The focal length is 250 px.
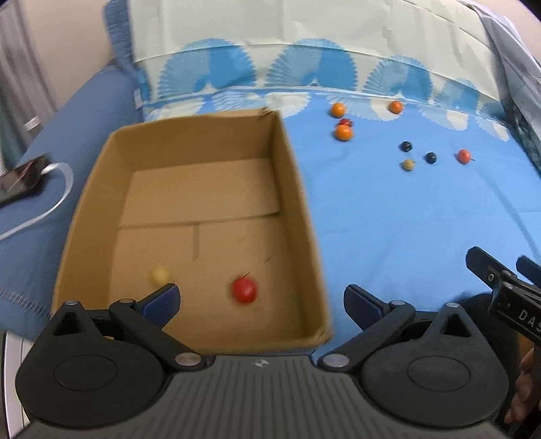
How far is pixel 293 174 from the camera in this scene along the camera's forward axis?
30.0 centimetres

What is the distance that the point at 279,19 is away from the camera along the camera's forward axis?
0.482 meters

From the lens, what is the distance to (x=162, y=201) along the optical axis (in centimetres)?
39.1

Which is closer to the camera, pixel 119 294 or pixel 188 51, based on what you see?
pixel 119 294

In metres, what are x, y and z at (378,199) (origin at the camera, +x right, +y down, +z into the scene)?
(0.212, -0.047, 0.429)

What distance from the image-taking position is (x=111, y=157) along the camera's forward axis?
0.344 metres

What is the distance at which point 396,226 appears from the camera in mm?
397

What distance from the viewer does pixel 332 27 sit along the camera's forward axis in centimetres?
50.1

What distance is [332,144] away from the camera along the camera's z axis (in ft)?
1.689

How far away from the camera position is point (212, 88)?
1.982 feet

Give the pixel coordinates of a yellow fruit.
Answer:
(160, 275)

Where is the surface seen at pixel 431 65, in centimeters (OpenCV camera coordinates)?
(54.2, -52.0, 55.2)

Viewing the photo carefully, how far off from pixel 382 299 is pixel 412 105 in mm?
645

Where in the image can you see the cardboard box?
(298, 203)

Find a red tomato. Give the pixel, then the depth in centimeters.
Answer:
(244,291), 28.7 centimeters

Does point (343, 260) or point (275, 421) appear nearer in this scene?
point (275, 421)

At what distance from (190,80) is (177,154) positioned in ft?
1.013

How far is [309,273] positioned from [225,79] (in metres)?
0.575

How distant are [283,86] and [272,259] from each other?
51.5cm

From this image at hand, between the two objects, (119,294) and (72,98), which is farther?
(72,98)
